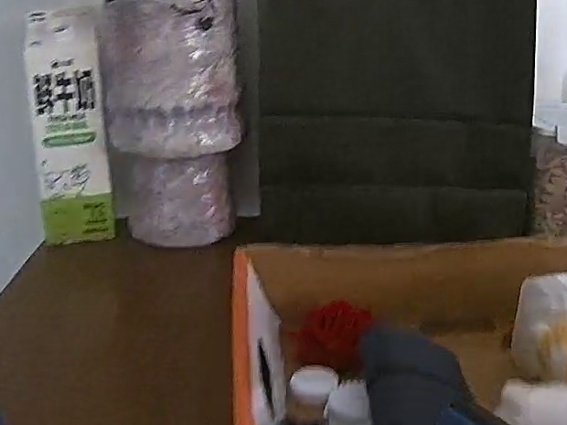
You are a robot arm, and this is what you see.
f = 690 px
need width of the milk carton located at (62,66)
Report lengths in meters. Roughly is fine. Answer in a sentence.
A gripper closing on the milk carton located at (62,66) needs an opening of about 0.07 m.
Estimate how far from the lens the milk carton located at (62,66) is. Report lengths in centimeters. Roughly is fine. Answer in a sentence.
The z-distance from the camera to the milk carton located at (62,66) is 62 cm.
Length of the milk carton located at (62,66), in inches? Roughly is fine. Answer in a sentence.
The overall length of the milk carton located at (62,66) works out to 9 in.
